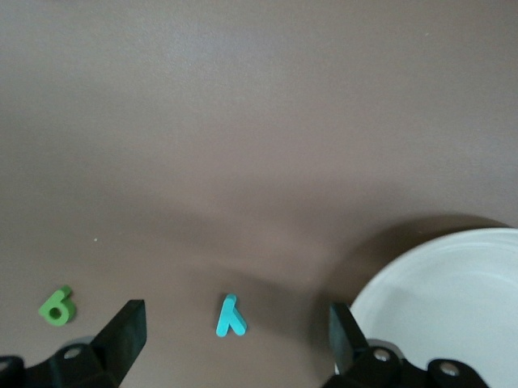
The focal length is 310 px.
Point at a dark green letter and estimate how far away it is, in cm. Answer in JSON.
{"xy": [57, 306], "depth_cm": 25.8}
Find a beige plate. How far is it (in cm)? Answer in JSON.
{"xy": [453, 306], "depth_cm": 22.7}
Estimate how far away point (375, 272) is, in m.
0.23
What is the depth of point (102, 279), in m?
0.26
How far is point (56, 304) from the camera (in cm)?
25.8
